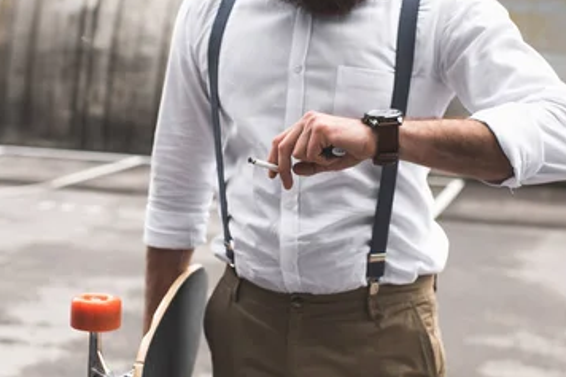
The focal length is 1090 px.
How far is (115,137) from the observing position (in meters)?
13.1

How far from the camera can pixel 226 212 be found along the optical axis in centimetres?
243

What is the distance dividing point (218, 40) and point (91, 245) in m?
6.04

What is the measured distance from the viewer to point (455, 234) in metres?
8.95

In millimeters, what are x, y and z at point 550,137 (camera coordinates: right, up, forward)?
(478, 91, 1945)

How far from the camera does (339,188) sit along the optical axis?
2240 mm

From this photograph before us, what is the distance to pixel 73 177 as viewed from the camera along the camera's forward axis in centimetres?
1134

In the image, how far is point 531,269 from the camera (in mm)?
7836

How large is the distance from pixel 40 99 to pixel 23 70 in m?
0.41

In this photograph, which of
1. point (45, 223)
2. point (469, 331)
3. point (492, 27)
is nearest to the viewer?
point (492, 27)

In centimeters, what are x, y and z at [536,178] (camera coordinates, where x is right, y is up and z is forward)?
(48, 2, 204)

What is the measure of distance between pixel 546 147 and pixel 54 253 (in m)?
6.36

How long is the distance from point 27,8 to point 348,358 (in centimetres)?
1184

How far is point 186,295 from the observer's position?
254 centimetres

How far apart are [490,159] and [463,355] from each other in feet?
13.4

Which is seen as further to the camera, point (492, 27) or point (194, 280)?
point (194, 280)

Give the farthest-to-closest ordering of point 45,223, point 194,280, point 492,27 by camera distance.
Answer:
1. point 45,223
2. point 194,280
3. point 492,27

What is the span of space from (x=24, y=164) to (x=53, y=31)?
1.97 metres

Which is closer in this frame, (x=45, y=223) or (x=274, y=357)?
(x=274, y=357)

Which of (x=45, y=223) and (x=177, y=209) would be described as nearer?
(x=177, y=209)

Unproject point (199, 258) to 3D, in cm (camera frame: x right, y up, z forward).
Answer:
(-60, -50, 780)

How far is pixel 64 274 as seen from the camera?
7299 millimetres

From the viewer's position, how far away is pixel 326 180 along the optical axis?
2.24 meters
